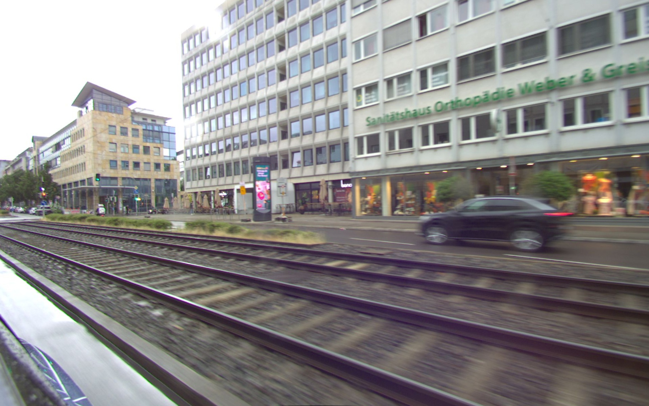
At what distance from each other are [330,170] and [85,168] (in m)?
57.5

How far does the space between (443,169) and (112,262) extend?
16.4 m

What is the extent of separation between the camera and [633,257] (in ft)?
26.7

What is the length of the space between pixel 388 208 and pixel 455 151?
17.9ft

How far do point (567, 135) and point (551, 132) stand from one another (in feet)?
2.04

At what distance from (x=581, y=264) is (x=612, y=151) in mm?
10364

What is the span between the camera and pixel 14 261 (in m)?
9.24

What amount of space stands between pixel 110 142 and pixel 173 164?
42.0 feet

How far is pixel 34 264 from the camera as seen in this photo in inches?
351

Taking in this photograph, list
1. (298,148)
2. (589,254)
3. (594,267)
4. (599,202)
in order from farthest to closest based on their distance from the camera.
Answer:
(298,148) → (599,202) → (589,254) → (594,267)

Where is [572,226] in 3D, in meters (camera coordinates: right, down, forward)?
(6.34, 0.60, 8.45)

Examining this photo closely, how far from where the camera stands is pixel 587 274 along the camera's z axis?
20.7ft

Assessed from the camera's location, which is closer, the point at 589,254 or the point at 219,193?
the point at 589,254

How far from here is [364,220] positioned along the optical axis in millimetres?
23042

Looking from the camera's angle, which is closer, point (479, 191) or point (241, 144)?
point (479, 191)

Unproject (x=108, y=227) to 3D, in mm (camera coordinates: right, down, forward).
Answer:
(-14359, 1709, 22928)

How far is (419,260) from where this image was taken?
8.14 meters

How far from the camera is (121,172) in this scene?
6723 centimetres

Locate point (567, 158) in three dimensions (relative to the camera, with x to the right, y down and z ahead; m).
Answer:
(11.34, -1.91, 15.45)

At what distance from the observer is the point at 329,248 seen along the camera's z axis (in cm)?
1044

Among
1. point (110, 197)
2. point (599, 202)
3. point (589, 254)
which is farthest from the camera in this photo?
point (110, 197)

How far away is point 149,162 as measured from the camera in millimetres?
71311

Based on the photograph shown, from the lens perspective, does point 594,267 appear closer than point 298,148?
Yes
